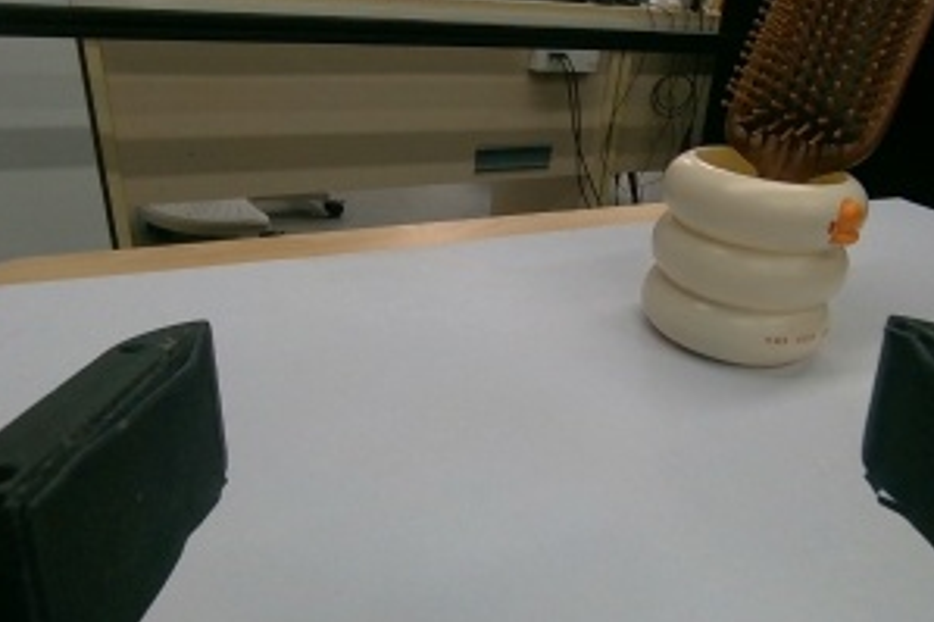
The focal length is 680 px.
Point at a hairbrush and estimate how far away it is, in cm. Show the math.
Pixel: (841, 26)
Edges: (753, 24), (900, 86)
Apparent span = √((900 − 753)² + (86 − 24)²) = 160 px
Physical span ≈ 8.3 cm
Distance = focal length × physical span ÷ apparent span = 680 × 8.3 ÷ 160 = 35.3 cm
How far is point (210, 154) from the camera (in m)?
1.383
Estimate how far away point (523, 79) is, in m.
1.583
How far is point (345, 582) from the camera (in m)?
0.218
